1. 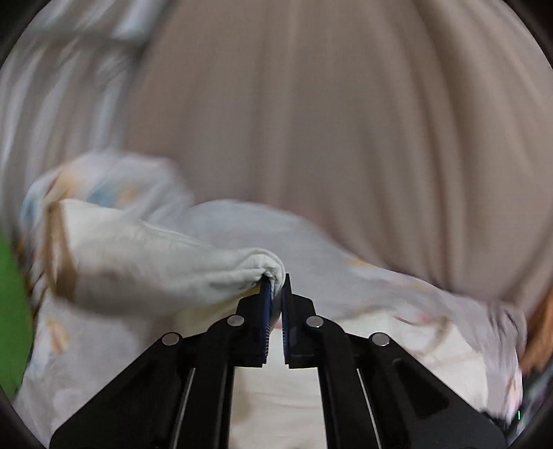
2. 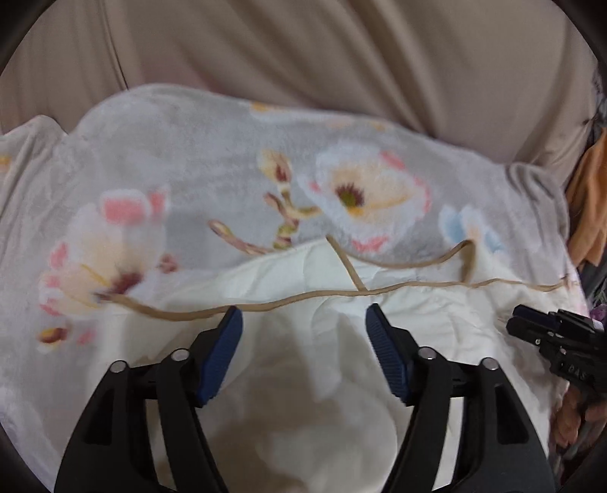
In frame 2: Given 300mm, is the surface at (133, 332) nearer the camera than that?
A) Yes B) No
A
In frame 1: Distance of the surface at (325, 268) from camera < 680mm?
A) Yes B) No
A
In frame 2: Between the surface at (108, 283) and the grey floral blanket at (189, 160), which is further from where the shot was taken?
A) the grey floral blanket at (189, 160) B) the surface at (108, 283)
A
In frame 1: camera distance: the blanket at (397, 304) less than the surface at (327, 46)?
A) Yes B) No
B
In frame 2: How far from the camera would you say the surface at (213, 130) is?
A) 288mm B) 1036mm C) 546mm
A
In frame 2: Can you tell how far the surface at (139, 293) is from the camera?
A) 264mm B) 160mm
B
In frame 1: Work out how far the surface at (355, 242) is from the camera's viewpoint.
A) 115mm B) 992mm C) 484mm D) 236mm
C
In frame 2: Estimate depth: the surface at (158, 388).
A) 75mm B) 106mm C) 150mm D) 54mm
D
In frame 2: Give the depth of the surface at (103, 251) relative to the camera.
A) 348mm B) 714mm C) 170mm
C
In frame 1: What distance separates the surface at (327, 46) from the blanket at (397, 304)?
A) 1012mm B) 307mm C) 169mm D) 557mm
D
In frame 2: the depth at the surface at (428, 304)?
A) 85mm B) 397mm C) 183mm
C
